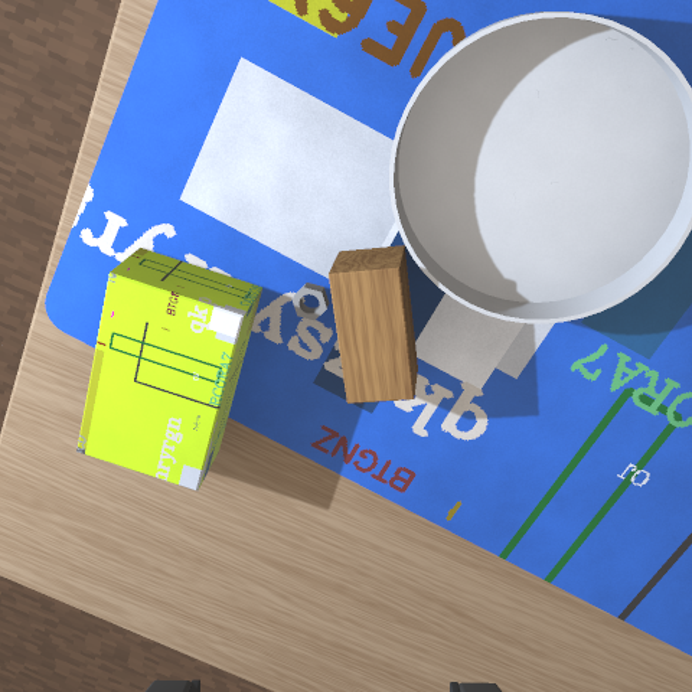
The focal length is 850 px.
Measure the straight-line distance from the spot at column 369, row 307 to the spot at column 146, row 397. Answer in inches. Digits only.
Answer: 3.8
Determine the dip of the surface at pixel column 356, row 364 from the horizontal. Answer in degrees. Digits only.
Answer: 0
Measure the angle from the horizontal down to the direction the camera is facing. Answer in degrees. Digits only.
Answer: 66
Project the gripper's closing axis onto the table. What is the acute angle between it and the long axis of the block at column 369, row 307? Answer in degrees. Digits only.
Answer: 81
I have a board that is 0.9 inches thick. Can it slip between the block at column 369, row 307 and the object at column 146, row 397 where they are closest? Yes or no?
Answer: yes
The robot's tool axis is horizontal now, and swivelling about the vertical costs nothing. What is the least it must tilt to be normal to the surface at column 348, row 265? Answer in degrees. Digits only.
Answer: 1
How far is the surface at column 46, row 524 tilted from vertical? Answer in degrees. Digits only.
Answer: 90
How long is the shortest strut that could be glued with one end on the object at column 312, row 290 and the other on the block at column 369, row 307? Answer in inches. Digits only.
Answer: 0.3
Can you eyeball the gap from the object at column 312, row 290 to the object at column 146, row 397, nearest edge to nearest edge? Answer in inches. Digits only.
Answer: 0.5
